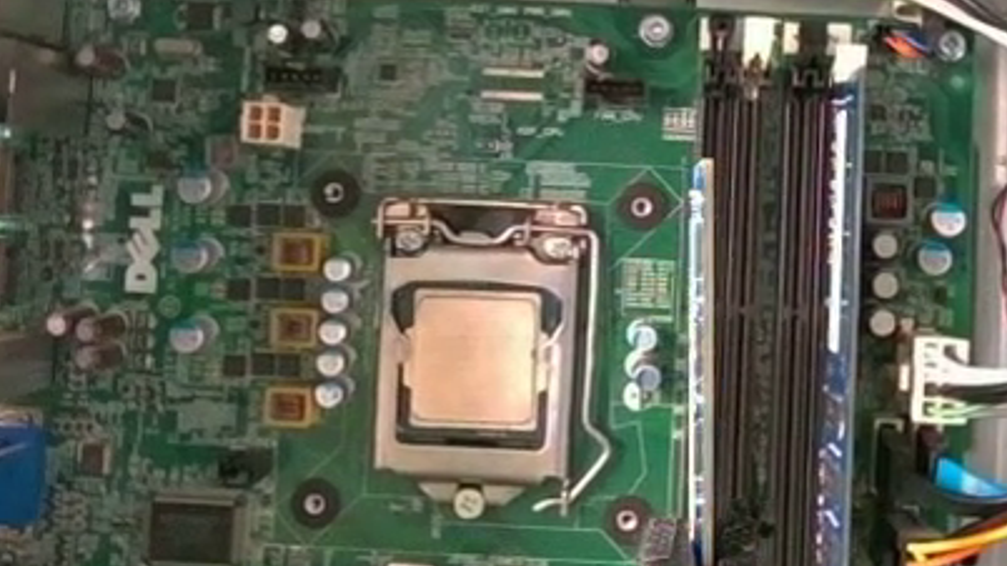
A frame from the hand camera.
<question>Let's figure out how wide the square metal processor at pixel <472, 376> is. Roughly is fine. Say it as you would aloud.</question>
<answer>Thirty-one millimetres.</answer>
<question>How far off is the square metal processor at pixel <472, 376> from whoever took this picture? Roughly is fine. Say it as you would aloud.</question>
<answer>Two hundred thirty-five millimetres.</answer>
